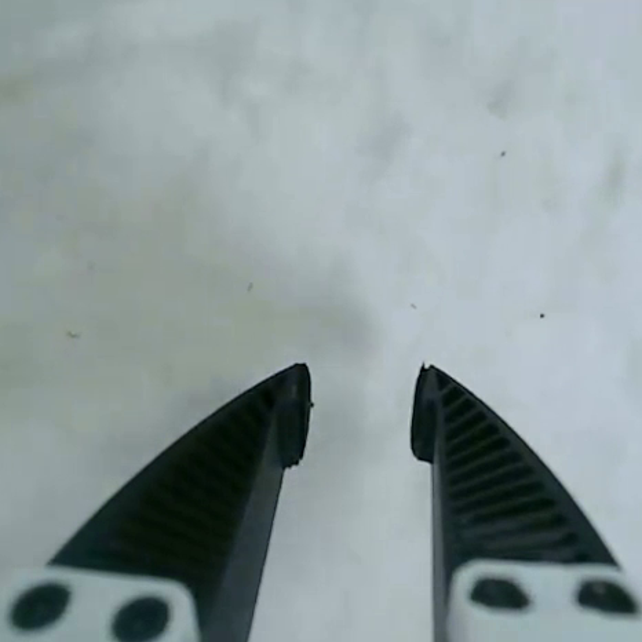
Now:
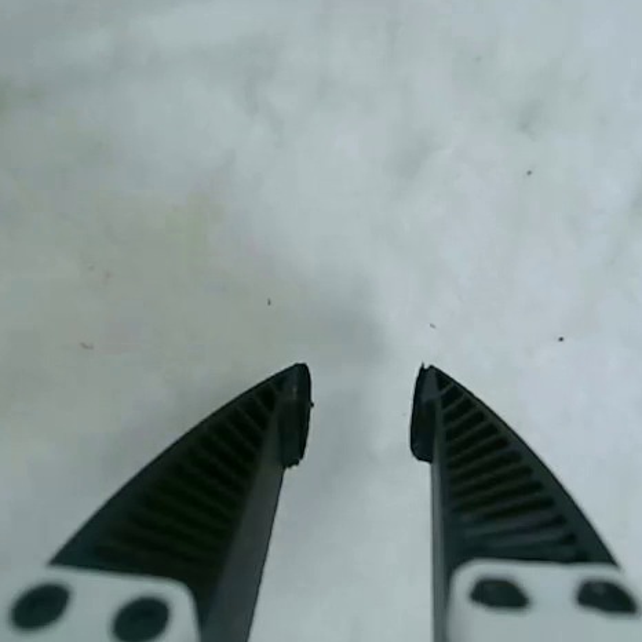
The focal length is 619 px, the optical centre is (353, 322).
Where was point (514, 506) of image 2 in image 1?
on the gripper
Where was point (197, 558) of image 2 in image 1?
on the gripper
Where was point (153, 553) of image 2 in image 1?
on the gripper
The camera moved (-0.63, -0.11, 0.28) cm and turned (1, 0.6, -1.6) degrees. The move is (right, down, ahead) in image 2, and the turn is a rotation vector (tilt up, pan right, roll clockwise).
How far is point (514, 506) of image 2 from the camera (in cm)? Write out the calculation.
In image 1: it moves with the camera, so can't triangulate
Depth ~ 9.8 cm
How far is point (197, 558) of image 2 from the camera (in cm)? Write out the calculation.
In image 1: it moves with the camera, so can't triangulate
Depth ~ 8.5 cm
